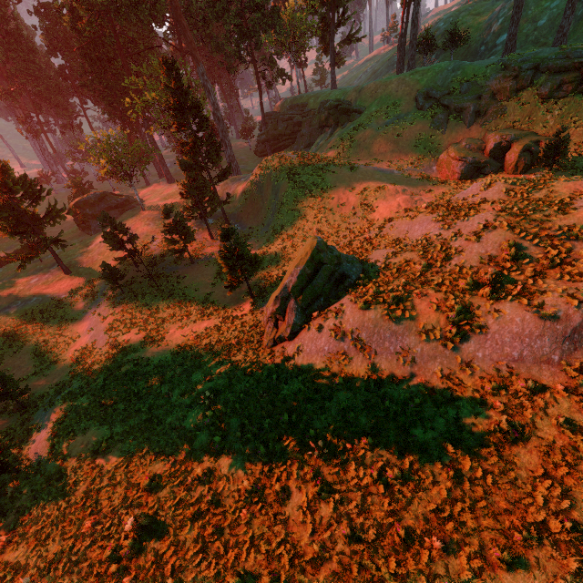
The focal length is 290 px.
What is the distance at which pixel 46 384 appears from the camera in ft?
69.7

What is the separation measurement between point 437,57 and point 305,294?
52.8 metres

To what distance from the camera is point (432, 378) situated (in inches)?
394

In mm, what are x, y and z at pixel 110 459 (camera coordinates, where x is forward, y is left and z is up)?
(12805, 7943, -7383)

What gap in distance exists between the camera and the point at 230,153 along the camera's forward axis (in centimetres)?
4147

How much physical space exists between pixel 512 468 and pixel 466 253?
319 inches

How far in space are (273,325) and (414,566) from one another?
1073 cm

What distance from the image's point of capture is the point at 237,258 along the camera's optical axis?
19328mm

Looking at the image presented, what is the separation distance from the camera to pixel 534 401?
815 cm

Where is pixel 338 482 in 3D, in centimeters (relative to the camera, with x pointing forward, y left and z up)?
(839, -135, -549)

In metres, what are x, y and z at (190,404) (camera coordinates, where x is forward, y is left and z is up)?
(13.86, 4.79, -5.35)

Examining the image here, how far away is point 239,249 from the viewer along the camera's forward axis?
19.5m

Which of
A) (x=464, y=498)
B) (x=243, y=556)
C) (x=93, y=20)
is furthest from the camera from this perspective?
(x=93, y=20)

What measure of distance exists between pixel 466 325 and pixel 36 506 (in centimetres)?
1843

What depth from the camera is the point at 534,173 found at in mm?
23391

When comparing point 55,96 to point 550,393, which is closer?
point 550,393

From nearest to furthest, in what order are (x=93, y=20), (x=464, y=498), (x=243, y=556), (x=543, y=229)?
(x=464, y=498) → (x=243, y=556) → (x=543, y=229) → (x=93, y=20)

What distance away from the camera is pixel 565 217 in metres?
11.2

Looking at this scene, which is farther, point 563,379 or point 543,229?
point 543,229

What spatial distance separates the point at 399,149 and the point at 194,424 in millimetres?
31003

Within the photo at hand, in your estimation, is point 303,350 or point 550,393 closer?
point 550,393

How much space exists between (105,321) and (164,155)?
66.3 m

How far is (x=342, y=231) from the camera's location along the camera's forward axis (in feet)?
78.1
